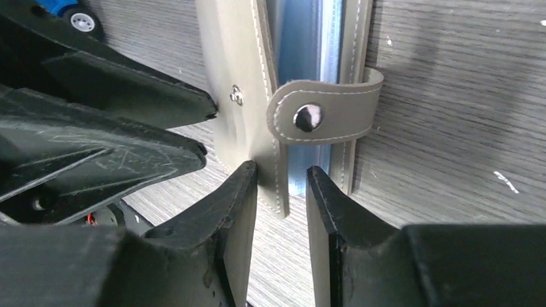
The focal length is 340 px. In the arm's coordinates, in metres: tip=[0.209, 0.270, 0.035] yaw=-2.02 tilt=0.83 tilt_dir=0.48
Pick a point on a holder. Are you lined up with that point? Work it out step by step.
Holder: pixel (309, 112)
Spot straight below the gripper: (280, 172)
Gap right in the picture ≈ 0.027 m
Gap up in the picture ≈ 0.040 m
Picture right, in the arm's axes = (cos(yaw), sin(yaw)) = (cos(-2.02), sin(-2.02)) = (-0.434, -0.901)
Picture up, in the arm's axes = (-sin(yaw), cos(yaw)) = (0.901, -0.434)
Move = gap right * picture right + gap up * picture up = 0.027 * (-0.434, -0.901) + 0.040 * (0.901, -0.434) = (0.024, -0.042) m
Goal = tip + move = (0.209, 0.270) + (0.024, -0.042) = (0.233, 0.228) m
Distance to move = sqrt(0.024^2 + (-0.042)^2) = 0.048 m
Lined up (within 0.02 m)? 0.048 >= 0.02, so no
